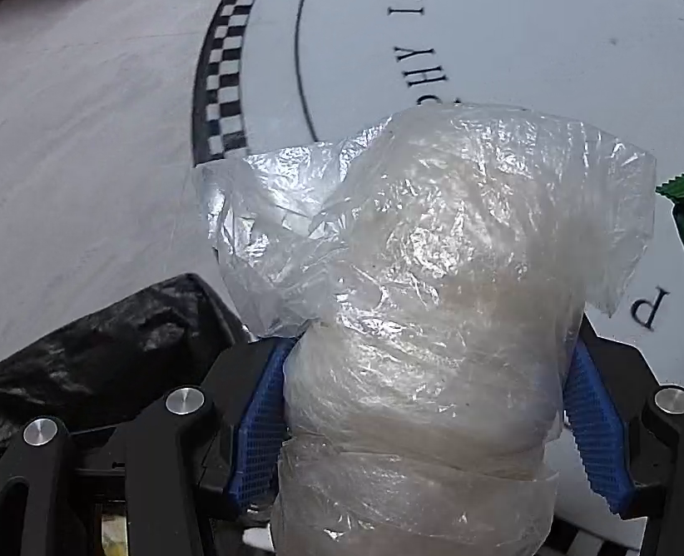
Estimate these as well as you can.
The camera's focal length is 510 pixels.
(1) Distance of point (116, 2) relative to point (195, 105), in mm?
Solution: Somewhere around 1036 millimetres.
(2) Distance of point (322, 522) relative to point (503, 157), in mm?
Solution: Somewhere around 74 millimetres.
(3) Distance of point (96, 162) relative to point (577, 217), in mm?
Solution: Somewhere around 877 millimetres.
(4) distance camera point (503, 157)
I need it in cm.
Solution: I'd say 9.0 centimetres.
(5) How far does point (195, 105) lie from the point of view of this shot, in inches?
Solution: Its depth is about 10.7 inches.
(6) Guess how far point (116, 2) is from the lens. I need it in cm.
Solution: 102.2 centimetres from the camera.
